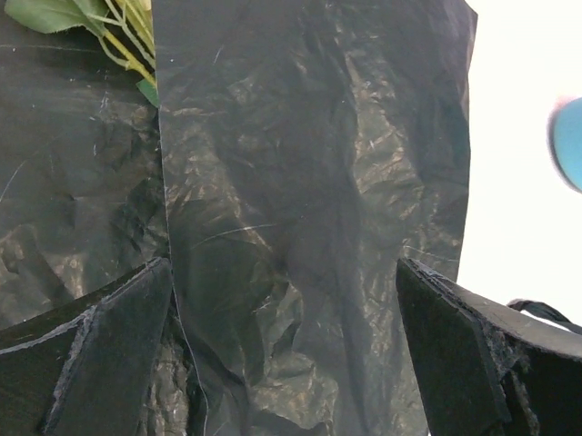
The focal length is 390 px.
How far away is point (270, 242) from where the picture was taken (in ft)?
0.581

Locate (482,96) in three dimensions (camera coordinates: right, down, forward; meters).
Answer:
(0.170, -0.108, 0.352)

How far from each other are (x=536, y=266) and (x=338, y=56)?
0.868 ft

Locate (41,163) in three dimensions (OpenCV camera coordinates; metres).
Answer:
(-0.136, -0.030, 0.209)

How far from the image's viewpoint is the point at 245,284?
17.3 centimetres

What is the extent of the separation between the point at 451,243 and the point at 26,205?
24.2 cm

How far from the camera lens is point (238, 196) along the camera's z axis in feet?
0.562

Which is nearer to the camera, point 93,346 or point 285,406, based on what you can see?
point 93,346

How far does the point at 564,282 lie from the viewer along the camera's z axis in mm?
352

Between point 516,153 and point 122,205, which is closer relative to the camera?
point 122,205

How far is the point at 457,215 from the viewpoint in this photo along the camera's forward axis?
0.244 m

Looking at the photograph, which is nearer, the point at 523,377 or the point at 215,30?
the point at 523,377

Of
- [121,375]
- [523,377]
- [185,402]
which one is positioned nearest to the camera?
[523,377]

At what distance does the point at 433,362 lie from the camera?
11.4cm

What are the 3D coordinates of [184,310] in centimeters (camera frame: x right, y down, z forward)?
(-4.6, 3.9, 16.7)

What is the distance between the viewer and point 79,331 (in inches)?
3.28

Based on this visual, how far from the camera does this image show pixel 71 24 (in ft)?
0.665

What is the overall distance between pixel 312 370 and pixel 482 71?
0.312 meters

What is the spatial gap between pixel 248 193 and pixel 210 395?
90mm

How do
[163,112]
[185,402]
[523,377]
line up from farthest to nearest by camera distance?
[185,402] > [163,112] > [523,377]

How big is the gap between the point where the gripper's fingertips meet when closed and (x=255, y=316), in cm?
3.9

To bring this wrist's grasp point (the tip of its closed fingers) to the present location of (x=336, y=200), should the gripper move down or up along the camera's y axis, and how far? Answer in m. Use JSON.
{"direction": "up", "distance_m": 0.028}

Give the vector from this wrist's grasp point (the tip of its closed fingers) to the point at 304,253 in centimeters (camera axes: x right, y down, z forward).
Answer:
(1.0, -0.2, 3.7)

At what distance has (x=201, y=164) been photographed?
16.9 centimetres

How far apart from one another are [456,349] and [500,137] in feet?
1.015

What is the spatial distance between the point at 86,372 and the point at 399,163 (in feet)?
0.592

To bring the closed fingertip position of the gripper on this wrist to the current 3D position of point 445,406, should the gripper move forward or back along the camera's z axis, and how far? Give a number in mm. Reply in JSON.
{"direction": "back", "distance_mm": 43}
